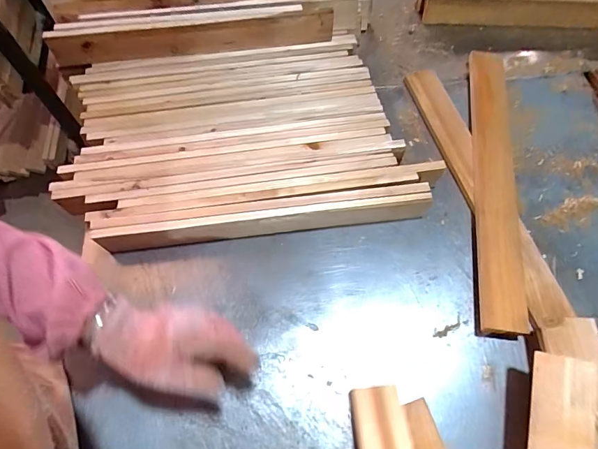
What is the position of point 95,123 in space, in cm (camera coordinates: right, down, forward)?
(-35.0, -17.2, 67.2)

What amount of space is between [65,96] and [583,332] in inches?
58.40

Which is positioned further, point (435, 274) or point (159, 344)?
point (435, 274)

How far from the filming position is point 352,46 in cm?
70.1

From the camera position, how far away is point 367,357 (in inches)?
21.34

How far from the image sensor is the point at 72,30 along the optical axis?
0.746m

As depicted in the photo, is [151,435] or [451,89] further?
[451,89]

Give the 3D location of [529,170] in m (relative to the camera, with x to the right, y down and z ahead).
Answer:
(0.371, -0.086, 0.628)

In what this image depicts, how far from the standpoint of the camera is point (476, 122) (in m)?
0.620

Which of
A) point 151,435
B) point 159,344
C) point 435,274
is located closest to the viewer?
point 159,344

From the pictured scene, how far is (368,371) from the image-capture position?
53.4 cm

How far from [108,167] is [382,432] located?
21.67 inches

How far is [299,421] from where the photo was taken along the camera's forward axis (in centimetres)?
50.8

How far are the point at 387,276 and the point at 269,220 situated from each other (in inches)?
7.73

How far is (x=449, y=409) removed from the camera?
0.507 m

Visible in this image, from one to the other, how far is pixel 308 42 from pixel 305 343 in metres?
0.519

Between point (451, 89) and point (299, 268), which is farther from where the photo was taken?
point (451, 89)

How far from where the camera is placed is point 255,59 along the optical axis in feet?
2.318

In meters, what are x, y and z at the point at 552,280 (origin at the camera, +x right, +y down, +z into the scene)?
(0.364, 0.080, 0.560)

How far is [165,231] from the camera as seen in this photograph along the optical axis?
0.585m

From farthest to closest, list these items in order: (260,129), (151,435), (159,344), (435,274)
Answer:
(260,129), (435,274), (151,435), (159,344)

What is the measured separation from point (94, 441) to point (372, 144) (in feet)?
1.859

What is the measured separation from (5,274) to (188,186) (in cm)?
28.8
